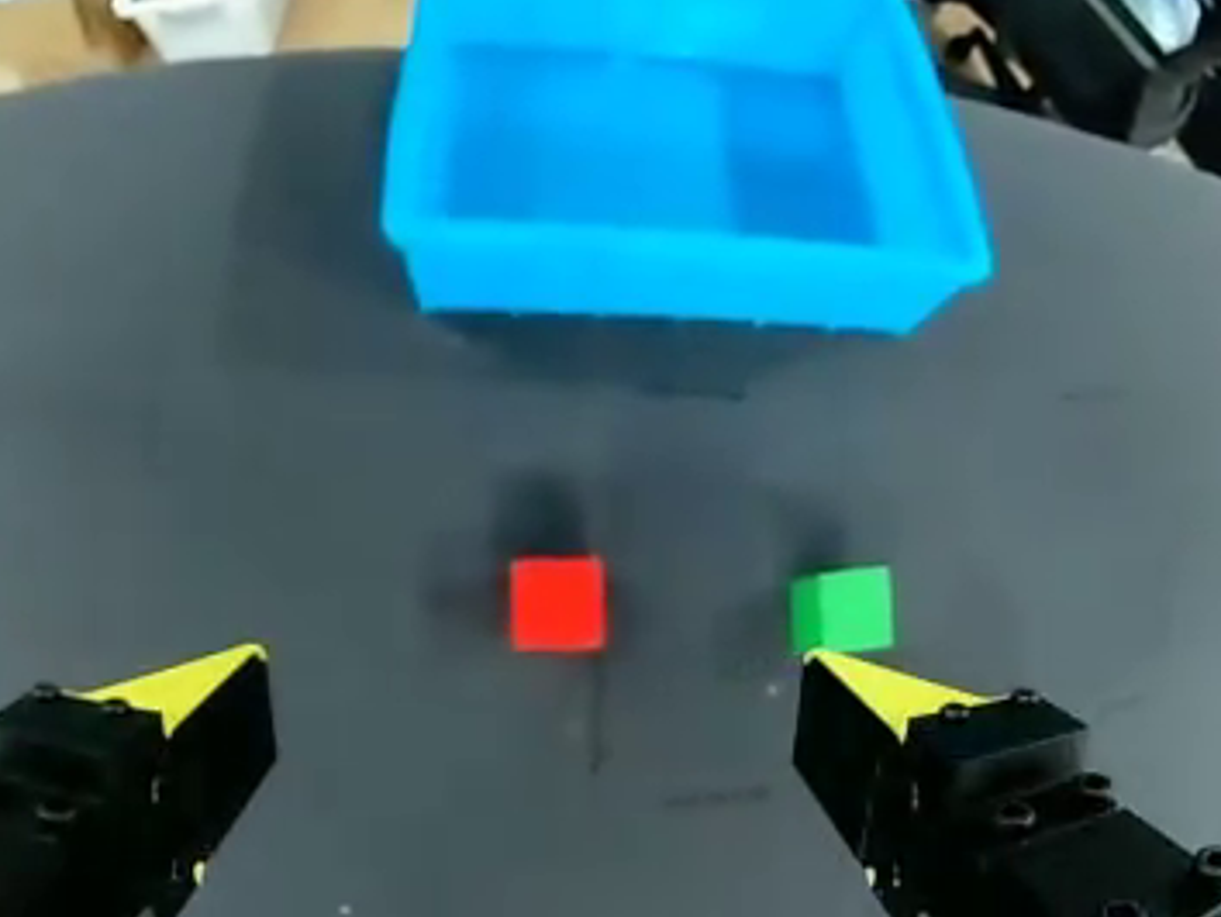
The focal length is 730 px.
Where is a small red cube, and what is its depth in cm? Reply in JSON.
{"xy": [560, 615], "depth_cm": 23.5}
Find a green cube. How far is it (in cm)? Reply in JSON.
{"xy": [843, 608], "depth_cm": 23.9}
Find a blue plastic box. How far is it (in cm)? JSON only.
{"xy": [646, 125], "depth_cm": 33.1}
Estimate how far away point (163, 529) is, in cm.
26.3
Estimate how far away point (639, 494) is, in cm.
27.8
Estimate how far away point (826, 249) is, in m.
0.24
